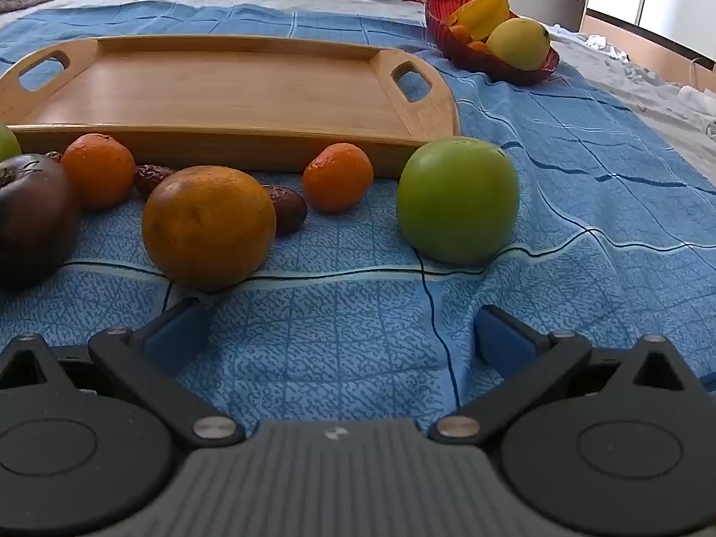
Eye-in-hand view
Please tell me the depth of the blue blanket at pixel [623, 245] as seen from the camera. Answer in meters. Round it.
0.21 meters.

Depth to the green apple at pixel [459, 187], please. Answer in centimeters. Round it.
17 centimeters.

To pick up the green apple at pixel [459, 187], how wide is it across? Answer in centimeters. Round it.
6 centimeters.

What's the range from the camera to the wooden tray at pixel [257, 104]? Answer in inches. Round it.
12 inches.

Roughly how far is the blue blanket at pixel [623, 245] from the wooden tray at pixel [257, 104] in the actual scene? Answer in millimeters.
271 millimeters.

